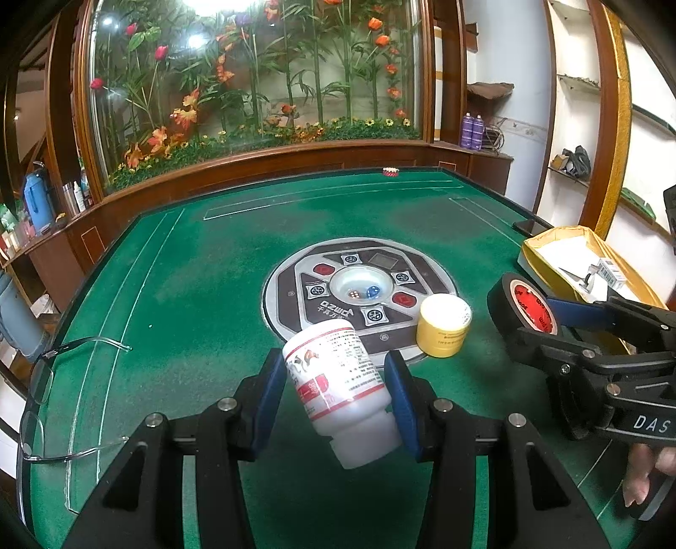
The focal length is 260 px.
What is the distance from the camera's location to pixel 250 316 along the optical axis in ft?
0.67

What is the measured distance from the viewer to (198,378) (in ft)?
0.51

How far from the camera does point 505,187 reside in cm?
124.9

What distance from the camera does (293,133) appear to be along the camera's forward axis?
992 millimetres

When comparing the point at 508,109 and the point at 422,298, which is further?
the point at 508,109

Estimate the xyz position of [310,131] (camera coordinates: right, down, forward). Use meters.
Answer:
(-0.113, -0.670, 1.009)

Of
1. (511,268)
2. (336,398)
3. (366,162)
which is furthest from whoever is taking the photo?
(366,162)

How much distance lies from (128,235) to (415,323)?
0.49 metres

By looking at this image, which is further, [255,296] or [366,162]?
[366,162]

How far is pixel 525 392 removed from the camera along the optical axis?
13.6 centimetres

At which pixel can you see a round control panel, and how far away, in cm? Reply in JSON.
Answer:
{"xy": [359, 287], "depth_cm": 23.1}

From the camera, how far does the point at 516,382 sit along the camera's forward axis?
0.14 metres

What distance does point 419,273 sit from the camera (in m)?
0.25

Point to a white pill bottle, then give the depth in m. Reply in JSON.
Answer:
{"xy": [338, 380], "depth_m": 0.093}

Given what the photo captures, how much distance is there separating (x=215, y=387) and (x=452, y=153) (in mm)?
1392

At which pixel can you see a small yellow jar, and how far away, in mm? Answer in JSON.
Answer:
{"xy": [444, 325], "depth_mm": 154}

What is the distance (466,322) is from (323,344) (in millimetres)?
105

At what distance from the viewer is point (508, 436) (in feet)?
0.18

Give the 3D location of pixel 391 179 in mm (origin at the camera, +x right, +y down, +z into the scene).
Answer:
(116, -215, 502)

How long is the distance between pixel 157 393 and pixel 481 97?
170.3 centimetres

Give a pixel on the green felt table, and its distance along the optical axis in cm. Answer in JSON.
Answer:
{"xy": [190, 296], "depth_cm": 22.6}
